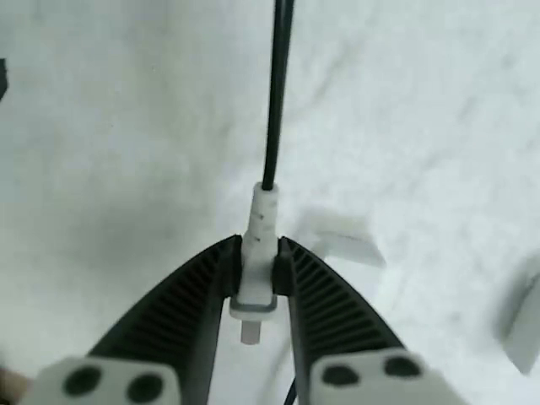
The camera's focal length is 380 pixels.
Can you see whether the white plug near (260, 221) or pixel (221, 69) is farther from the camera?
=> Pixel (221, 69).
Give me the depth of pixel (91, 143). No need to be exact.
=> 17cm.
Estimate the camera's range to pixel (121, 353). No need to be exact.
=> 8cm.
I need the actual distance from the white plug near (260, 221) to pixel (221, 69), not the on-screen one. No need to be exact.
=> 7cm.
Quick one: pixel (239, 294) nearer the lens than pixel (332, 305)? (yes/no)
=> No.
